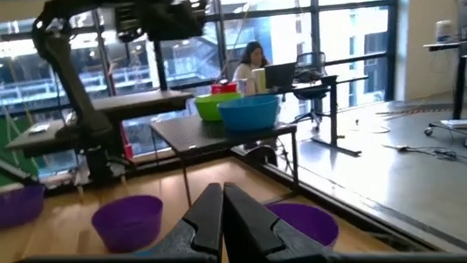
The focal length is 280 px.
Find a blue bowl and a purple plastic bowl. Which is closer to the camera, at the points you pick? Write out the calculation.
Blue bowl: pixel (249, 114), depth ≈ 49.2 cm
Purple plastic bowl: pixel (12, 209), depth ≈ 56.0 cm
Comparison: 49.2 < 56.0
Closer: blue bowl
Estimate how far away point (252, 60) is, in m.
3.220
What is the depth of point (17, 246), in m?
0.495
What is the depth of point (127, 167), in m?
0.775
